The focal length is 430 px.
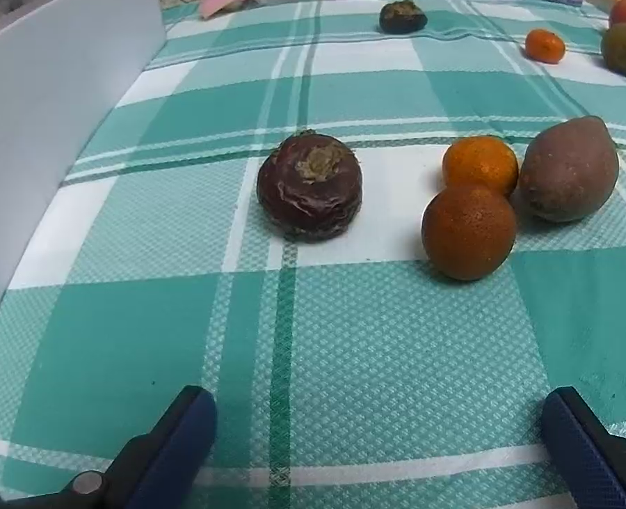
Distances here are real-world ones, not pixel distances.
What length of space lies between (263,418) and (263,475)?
0.056 ft

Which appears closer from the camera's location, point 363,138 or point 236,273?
point 236,273

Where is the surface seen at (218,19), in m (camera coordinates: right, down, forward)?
(-0.120, -0.275, 0.444)

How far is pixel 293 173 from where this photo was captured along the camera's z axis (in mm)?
156

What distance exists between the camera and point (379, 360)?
122mm

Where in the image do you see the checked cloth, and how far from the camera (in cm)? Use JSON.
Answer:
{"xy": [382, 344], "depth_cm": 12.6}

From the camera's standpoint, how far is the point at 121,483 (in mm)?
70

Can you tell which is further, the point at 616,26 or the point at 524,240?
the point at 616,26

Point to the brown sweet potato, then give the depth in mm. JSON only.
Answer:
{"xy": [570, 170], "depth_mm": 129}

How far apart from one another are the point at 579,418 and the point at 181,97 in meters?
0.291

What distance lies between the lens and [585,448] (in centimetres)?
7.2

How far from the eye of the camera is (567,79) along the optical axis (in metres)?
0.255

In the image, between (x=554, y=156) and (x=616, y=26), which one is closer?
(x=554, y=156)

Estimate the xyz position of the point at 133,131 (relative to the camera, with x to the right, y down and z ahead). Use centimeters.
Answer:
(-11.7, -7.8, 25.2)

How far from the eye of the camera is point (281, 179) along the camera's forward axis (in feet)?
0.507

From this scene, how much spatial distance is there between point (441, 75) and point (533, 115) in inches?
2.85

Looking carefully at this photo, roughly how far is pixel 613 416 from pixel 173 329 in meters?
0.142

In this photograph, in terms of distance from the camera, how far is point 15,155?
0.174m

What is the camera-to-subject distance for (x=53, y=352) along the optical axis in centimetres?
13.8
